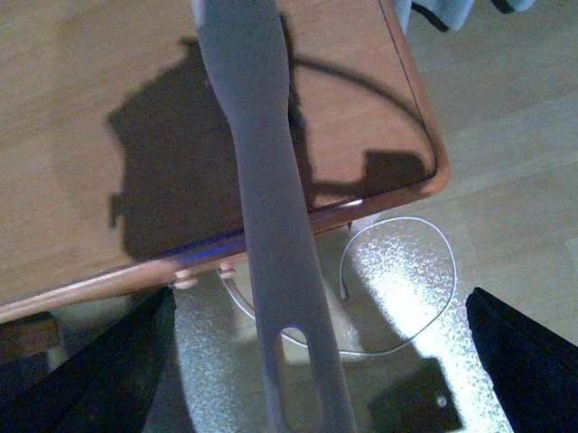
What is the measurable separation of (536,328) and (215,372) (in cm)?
71.5

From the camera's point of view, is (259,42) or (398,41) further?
(398,41)

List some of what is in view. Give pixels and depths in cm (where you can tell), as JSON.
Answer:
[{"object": "brush handle", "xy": [257, 153], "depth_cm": 14.7}, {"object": "white cable", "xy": [454, 271]}]

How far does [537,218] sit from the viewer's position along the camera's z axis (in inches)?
25.02

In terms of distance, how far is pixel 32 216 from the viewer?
0.243 m

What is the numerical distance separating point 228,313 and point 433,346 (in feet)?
1.275

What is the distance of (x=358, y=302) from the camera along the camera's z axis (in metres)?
0.676

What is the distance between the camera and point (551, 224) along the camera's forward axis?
0.631 metres

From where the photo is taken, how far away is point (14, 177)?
249mm

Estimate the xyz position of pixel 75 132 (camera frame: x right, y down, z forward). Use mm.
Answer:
(-146, -60, 244)

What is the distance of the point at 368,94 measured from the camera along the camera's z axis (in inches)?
8.31

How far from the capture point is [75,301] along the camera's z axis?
0.239 m

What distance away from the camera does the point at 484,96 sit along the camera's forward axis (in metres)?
0.673

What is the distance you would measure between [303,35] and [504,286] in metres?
0.602

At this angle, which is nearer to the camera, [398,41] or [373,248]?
[398,41]

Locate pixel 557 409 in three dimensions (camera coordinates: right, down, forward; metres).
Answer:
(0.054, 0.038, 0.071)

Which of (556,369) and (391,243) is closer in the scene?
(556,369)

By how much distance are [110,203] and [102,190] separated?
0.035ft
